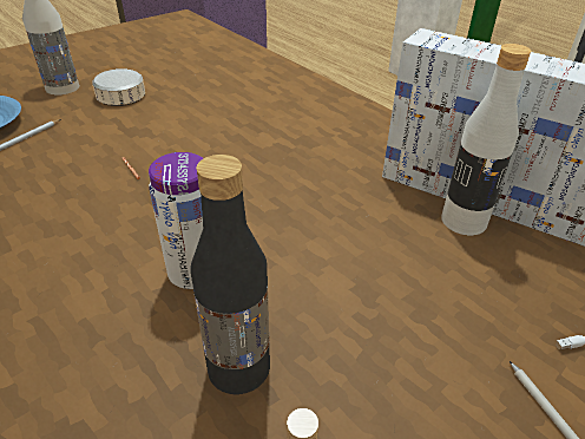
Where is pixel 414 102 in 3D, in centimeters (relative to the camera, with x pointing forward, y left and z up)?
(64.4, -15.7, 15.1)

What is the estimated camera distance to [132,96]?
889 mm

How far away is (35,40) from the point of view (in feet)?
2.824

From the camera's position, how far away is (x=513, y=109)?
21.33 inches

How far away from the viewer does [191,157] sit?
1.649ft

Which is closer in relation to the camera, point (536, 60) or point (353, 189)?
point (536, 60)

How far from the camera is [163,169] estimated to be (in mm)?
486

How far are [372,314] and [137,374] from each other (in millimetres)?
244

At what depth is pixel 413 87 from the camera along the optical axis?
0.634 metres

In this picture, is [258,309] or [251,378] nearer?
[258,309]

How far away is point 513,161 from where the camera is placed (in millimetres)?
615

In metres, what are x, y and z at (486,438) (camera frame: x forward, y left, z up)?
(0.432, -0.170, -0.191)

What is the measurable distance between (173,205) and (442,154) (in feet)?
1.208

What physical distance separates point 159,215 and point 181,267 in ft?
0.220

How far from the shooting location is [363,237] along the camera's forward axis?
0.633 metres

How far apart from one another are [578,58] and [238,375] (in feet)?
6.487
